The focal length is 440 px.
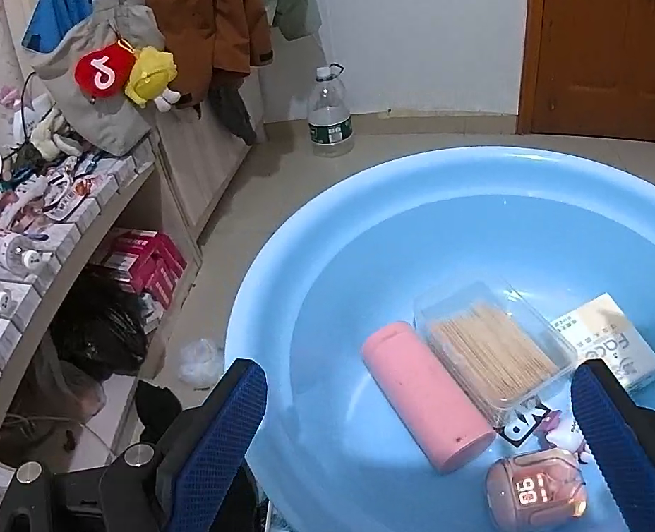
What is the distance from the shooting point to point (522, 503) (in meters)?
0.159

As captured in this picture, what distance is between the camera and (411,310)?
0.272m

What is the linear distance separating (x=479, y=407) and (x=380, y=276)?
0.317 ft

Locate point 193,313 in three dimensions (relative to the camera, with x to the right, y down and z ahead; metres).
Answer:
(-0.354, 0.125, 1.099)

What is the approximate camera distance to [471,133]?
1545 millimetres

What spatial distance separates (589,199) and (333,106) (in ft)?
4.490

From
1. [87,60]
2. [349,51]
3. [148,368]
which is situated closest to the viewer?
[87,60]

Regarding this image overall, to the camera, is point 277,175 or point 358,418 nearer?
point 358,418

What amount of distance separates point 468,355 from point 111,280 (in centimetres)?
91.7

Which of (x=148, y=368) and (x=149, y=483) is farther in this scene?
(x=148, y=368)

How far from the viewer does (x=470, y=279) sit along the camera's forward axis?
0.276 meters

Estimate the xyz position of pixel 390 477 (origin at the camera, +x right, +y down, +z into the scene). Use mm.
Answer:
(28, 109, 203)

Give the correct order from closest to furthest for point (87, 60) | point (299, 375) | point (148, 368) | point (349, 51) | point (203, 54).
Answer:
point (299, 375)
point (87, 60)
point (203, 54)
point (148, 368)
point (349, 51)

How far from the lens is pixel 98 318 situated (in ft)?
2.845

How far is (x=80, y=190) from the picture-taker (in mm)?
773

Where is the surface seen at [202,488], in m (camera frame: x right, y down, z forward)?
(-0.028, 0.045, 0.079)

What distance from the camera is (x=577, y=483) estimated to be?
15.2 cm

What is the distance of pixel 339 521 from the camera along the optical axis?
0.116 m

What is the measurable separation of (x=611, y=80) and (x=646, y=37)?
0.230 meters

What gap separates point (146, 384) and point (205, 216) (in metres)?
0.561

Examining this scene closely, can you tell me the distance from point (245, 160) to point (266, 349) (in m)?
1.548

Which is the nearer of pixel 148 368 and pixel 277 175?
pixel 148 368

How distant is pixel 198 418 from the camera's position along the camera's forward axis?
89mm
